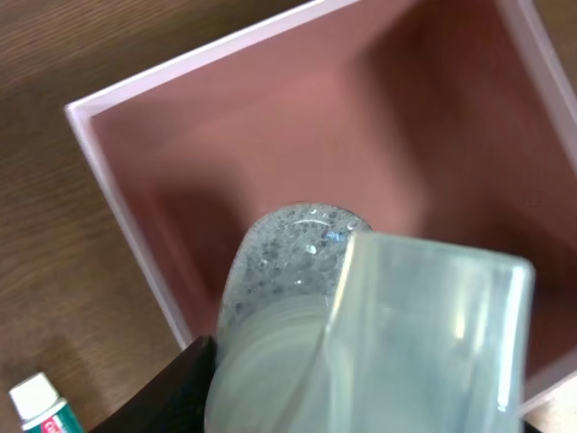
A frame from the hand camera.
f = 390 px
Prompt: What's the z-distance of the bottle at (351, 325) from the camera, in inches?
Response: 3.1 in.

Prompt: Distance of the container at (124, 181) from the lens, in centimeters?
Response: 16.9 cm.

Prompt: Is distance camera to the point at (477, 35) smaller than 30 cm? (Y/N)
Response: Y.

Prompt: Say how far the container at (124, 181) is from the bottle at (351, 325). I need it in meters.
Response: 0.127 m.

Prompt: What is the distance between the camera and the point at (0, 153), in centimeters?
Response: 24.3 cm.

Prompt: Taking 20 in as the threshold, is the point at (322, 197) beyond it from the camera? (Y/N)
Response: N.

